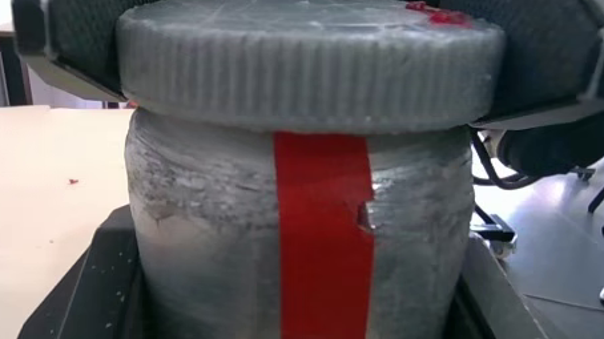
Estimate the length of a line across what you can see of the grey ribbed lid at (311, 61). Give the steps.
True size ≈ 4.5 cm
Endpoints: (119, 54), (499, 68)
Apparent size = √((499 − 119)² + (68 − 54)²) = 380 px
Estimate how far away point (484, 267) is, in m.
0.07
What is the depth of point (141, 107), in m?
0.07
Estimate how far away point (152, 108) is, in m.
0.06
